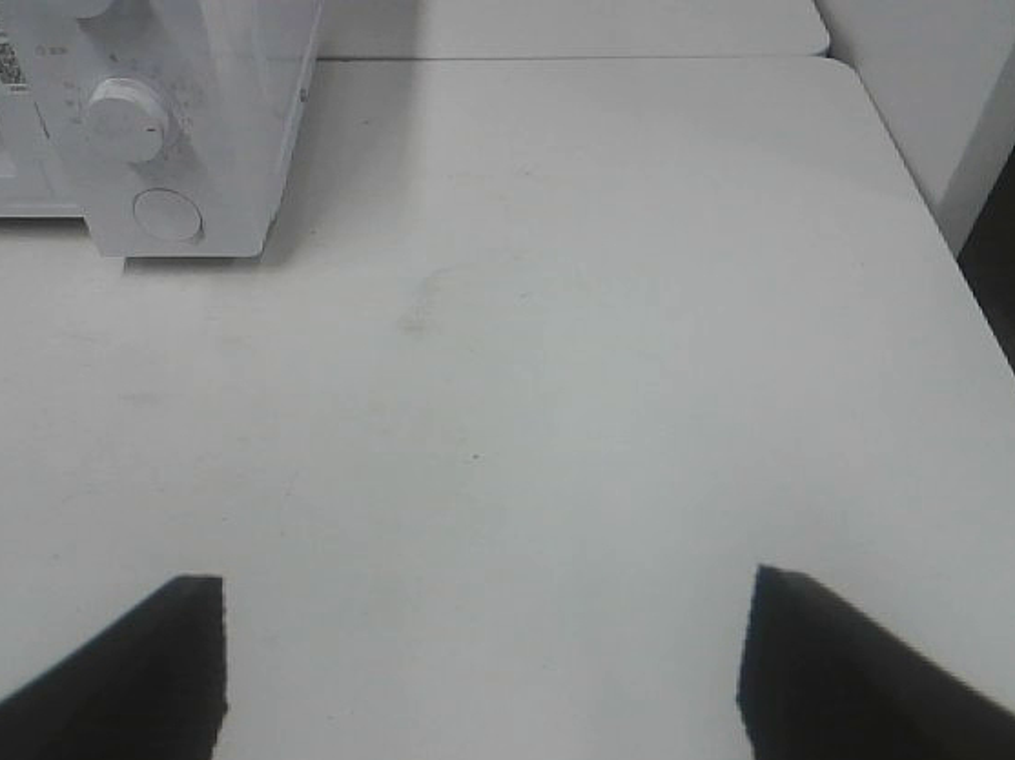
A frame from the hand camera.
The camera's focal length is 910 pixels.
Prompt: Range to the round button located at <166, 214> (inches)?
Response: 19.4 in.

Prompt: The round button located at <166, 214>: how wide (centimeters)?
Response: I'd put it at 3.5 cm.

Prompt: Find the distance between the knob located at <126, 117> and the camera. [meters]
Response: About 0.431 m from the camera.

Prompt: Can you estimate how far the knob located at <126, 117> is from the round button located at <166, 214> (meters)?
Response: The distance is about 0.069 m.

